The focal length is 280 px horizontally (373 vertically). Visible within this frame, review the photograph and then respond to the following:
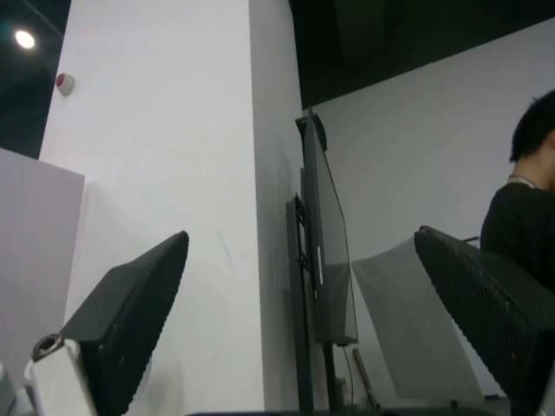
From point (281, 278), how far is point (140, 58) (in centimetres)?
98.1

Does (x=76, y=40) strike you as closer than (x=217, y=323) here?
No

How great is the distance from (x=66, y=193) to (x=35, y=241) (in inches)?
7.29

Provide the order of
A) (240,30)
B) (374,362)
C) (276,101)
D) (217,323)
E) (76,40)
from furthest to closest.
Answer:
(374,362) > (76,40) > (276,101) > (240,30) > (217,323)

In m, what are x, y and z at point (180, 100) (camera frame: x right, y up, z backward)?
(-0.384, 0.321, -1.105)

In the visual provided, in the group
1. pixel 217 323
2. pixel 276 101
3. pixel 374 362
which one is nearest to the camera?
pixel 217 323

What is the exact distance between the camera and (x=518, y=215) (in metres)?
0.816

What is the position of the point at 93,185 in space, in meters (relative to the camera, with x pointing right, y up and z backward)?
(-0.814, 0.081, -1.236)

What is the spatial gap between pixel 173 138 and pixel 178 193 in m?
0.177

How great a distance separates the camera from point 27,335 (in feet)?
3.448

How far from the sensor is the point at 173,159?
1062 millimetres

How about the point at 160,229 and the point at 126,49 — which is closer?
the point at 160,229

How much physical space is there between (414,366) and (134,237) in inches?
61.25

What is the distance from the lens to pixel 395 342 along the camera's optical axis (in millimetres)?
1674

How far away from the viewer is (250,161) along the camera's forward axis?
0.923m

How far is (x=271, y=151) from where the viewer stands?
3.648 ft

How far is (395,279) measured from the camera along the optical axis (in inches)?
59.88

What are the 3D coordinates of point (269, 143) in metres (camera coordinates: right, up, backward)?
(-0.035, 0.193, -1.099)

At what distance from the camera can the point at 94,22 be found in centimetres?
151.2

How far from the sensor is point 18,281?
1.048 metres

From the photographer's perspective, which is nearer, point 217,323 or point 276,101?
point 217,323

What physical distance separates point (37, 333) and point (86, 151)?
1.999 ft

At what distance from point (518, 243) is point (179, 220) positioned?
106.6 cm
